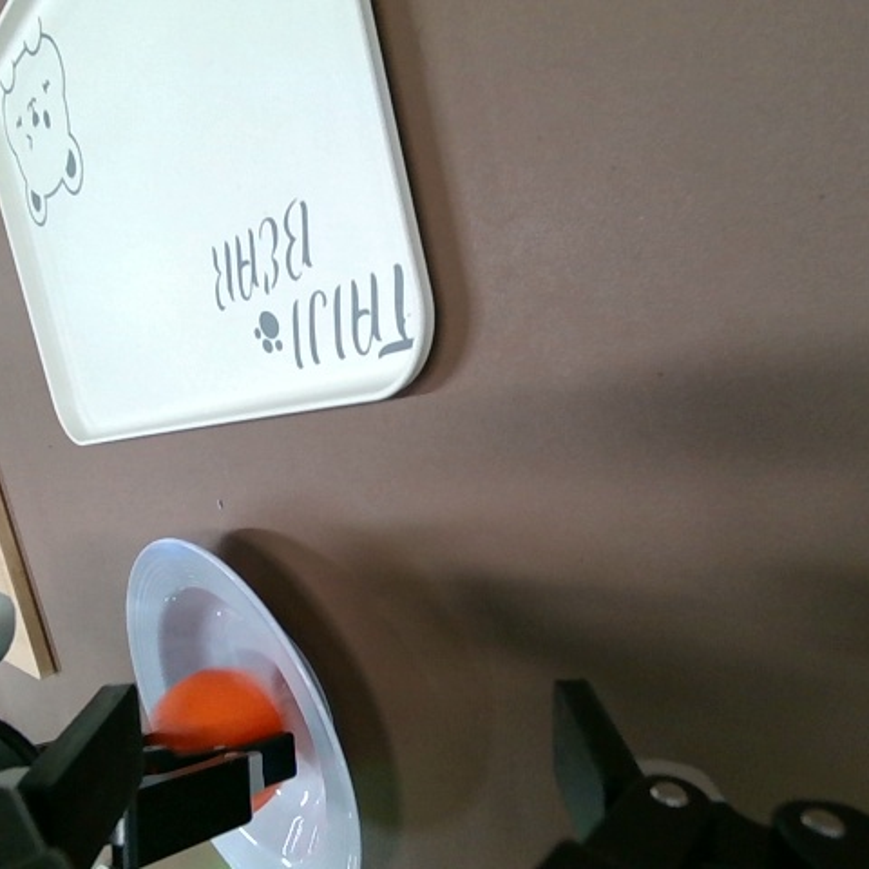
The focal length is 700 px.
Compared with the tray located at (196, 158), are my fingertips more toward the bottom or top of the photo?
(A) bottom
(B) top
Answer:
A
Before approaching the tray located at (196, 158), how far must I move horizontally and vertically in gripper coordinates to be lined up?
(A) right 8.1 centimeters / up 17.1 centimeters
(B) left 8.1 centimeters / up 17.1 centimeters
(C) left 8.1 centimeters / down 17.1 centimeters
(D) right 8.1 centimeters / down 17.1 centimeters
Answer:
B
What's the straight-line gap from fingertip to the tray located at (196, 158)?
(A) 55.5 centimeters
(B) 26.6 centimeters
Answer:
B
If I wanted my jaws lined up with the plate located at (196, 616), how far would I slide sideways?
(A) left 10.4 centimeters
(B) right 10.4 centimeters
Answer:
A
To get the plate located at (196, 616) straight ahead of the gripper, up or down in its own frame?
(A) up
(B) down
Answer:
B
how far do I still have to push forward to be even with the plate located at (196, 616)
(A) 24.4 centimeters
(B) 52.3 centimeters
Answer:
A
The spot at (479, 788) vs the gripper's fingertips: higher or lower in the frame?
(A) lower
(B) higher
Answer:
A
